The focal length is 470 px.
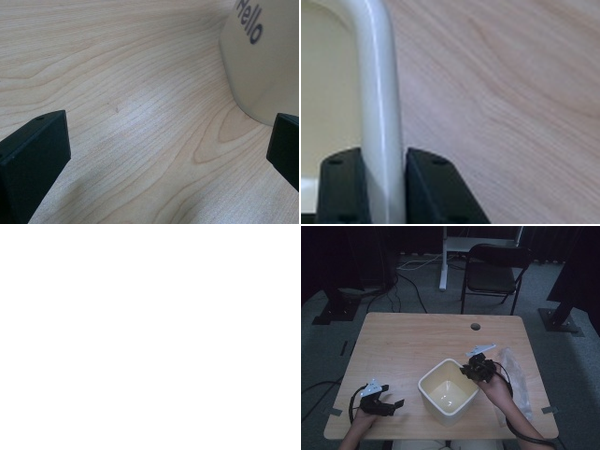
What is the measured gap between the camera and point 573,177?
26.6 cm

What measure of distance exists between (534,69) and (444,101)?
0.058 meters

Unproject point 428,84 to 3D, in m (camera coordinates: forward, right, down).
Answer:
(0.283, -0.014, -0.016)

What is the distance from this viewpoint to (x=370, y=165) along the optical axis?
0.310ft

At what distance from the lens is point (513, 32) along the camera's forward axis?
1.021 feet

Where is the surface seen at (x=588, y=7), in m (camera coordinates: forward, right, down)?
(0.329, 0.082, -0.064)

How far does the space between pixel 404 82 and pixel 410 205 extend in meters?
0.194

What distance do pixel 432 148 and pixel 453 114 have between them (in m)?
0.025

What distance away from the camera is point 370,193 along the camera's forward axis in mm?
92

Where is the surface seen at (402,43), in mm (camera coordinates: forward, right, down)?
(295, -31, -42)

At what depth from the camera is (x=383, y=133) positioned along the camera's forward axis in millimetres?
97

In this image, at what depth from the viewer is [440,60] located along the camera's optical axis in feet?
0.961

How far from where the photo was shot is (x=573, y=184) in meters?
0.264

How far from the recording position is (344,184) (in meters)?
0.085

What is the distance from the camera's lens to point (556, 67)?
0.302m
